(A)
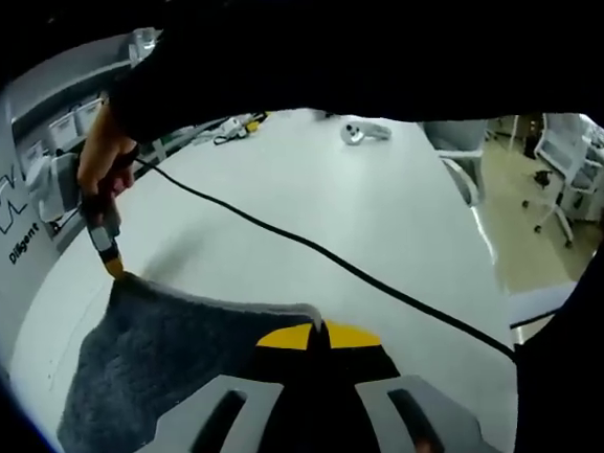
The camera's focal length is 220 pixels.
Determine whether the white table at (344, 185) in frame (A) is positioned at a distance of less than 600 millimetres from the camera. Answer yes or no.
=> yes
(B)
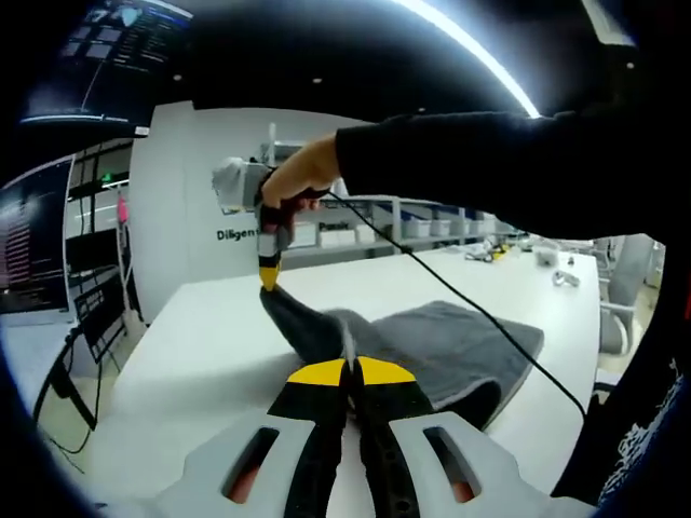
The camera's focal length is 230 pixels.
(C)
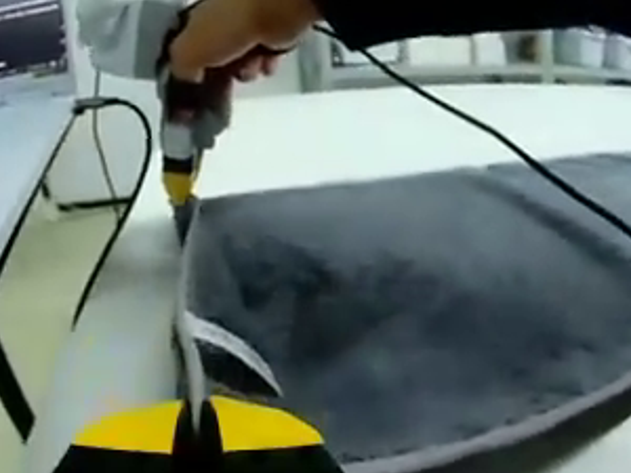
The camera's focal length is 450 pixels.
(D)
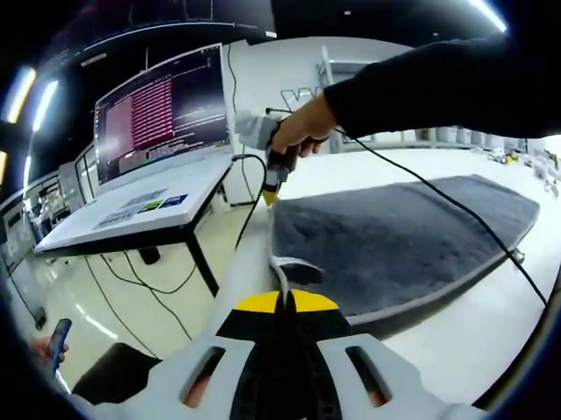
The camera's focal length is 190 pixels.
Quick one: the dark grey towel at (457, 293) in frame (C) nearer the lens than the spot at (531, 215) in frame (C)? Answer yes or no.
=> yes
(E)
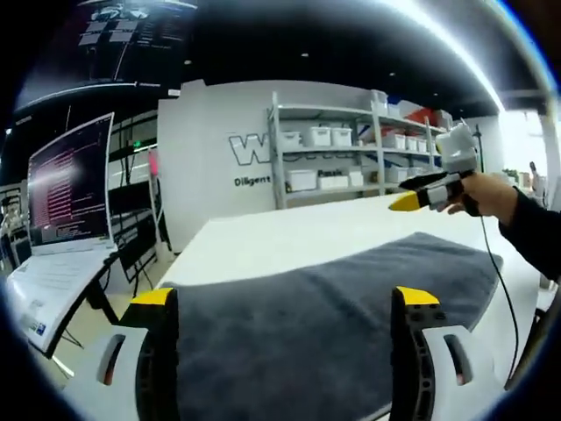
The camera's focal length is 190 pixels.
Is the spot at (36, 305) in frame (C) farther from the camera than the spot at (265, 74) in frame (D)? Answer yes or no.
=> no
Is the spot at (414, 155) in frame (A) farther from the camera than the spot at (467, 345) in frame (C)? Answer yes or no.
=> yes
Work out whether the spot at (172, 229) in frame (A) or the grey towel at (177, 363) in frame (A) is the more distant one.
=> spot at (172, 229) in frame (A)
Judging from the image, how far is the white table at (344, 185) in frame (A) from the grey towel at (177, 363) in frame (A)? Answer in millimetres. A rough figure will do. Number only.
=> 344
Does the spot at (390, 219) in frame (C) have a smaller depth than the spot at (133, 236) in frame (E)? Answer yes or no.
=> yes
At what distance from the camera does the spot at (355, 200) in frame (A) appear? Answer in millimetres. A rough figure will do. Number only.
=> 323
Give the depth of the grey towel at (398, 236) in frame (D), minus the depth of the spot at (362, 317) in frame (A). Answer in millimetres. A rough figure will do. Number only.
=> 44
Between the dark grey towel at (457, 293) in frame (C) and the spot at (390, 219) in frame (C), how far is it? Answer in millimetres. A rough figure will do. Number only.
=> 106
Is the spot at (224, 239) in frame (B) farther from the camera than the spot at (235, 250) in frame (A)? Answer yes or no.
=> yes
